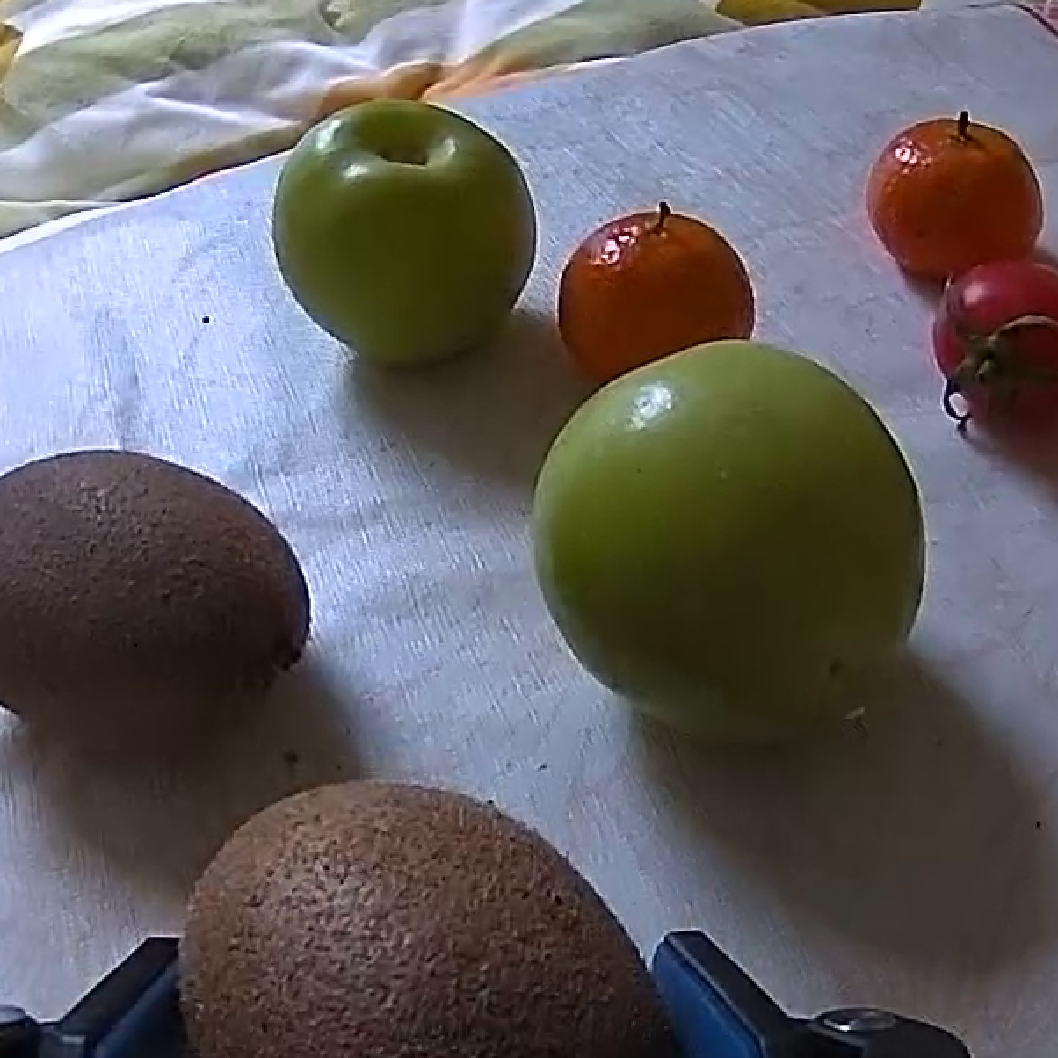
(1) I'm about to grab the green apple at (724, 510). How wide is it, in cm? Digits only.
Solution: 5.5
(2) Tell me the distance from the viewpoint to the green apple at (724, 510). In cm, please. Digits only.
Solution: 16.6
